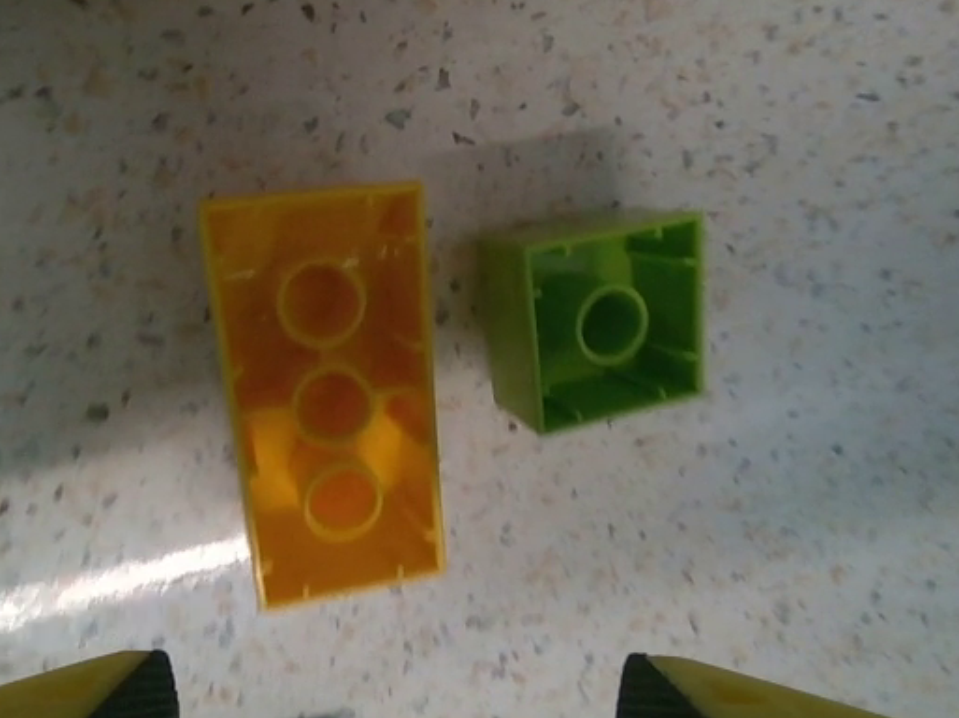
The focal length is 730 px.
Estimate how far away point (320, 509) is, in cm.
11.6
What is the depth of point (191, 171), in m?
0.115
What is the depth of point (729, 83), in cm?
13.4
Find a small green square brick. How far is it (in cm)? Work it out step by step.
Location: (593, 301)
Edges: (486, 333), (702, 309)
Apparent size = √((702 − 486)² + (333 − 309)²) = 217 px
Actual size ≈ 3.6 cm
Distance = focal length × actual size / apparent size = 730 × 3.6 / 217 = 12.1 cm
